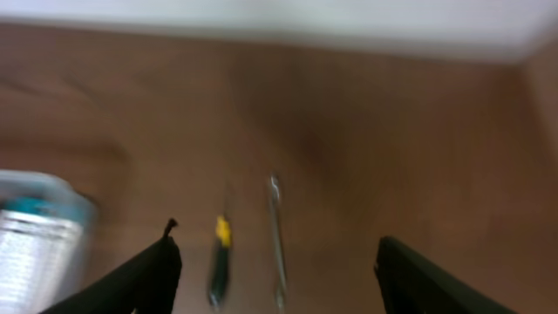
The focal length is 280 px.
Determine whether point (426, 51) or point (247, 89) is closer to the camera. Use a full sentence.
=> Point (426, 51) and point (247, 89) differ in depth, and the closer of them is point (247, 89).
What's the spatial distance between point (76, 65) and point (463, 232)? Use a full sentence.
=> The segment joining point (76, 65) and point (463, 232) has a length of 61.5 centimeters.
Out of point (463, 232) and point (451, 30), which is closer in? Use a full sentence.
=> Of point (463, 232) and point (451, 30), the camera is closer to point (463, 232).
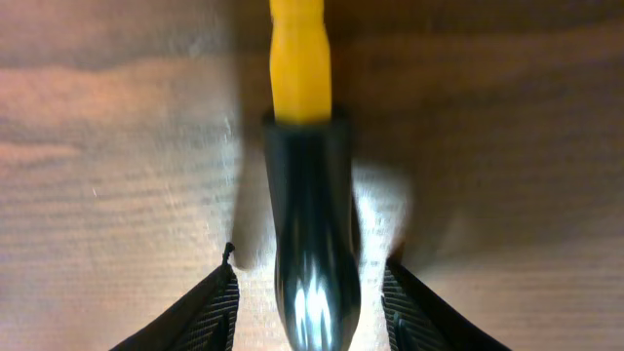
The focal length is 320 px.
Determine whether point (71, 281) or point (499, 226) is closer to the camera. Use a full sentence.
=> Point (71, 281) and point (499, 226) differ in depth, and the closer of them is point (499, 226).
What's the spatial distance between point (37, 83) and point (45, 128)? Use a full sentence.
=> The segment joining point (37, 83) and point (45, 128) has a length of 1.3 centimeters.
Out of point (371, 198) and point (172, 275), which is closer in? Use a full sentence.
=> Of point (371, 198) and point (172, 275), the camera is closer to point (371, 198).
